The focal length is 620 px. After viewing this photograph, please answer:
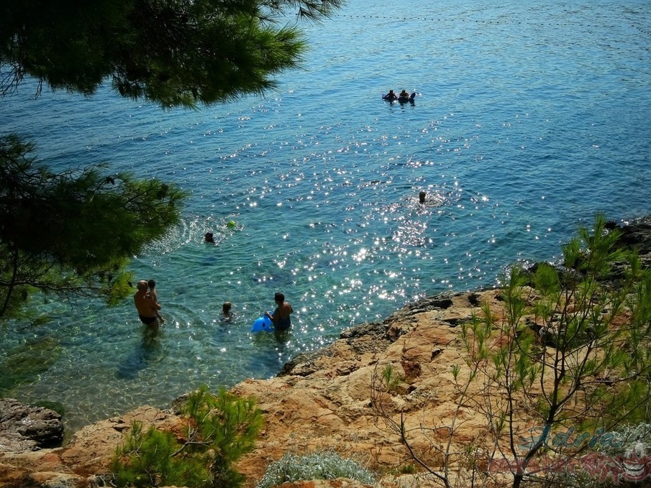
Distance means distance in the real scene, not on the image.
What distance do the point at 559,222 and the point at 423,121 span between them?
10.4 metres

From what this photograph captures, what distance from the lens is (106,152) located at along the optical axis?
2366 centimetres

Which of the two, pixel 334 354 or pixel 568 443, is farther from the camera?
pixel 334 354

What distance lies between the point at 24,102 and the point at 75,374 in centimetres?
2066

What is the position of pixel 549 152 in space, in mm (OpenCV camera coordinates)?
(8575, -3530, 23831)

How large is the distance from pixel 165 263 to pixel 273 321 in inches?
176

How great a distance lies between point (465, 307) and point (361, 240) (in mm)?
4974

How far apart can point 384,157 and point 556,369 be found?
19.5 metres

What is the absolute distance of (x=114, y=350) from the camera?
13356 mm

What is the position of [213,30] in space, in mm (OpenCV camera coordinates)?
(-1290, -2456, 7184)

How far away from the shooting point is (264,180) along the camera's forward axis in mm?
21860

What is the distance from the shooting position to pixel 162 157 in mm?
23619

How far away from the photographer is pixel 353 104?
29.7m

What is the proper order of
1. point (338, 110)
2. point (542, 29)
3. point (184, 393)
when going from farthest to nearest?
point (542, 29), point (338, 110), point (184, 393)

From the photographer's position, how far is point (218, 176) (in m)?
22.1

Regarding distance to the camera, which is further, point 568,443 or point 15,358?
point 15,358

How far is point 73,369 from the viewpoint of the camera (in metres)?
12.7

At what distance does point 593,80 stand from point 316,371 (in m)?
26.5

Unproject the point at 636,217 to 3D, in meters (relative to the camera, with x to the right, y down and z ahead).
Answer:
(9.43, -0.81, 18.80)

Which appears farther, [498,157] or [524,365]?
[498,157]

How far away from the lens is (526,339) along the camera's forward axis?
487 cm

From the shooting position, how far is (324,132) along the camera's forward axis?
2606 centimetres

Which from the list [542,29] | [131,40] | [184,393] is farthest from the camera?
[542,29]
